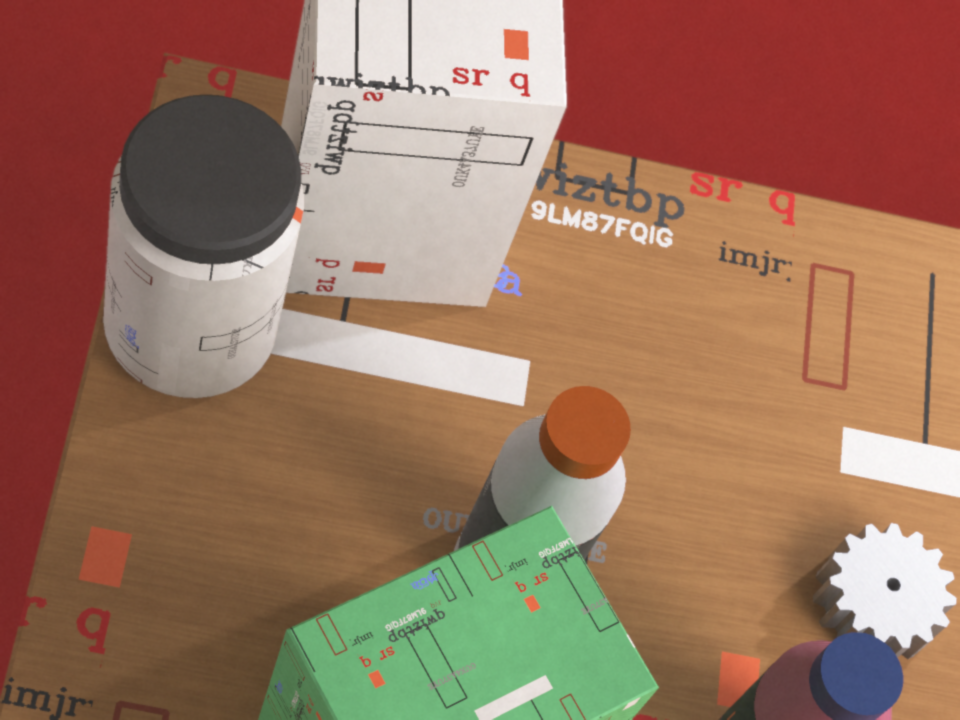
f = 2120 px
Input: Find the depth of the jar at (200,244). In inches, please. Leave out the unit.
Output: 29.8
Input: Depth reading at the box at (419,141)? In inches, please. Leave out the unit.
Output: 31.1
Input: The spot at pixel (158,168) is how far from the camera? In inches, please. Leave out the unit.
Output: 30.1
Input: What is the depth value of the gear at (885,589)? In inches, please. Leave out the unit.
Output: 33.9
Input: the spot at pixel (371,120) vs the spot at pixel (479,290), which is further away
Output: spot at pixel (479,290)
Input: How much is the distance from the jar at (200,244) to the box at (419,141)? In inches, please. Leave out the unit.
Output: 3.7
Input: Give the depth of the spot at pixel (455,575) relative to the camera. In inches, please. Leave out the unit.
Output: 26.8
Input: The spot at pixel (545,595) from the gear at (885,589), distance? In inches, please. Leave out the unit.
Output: 9.1
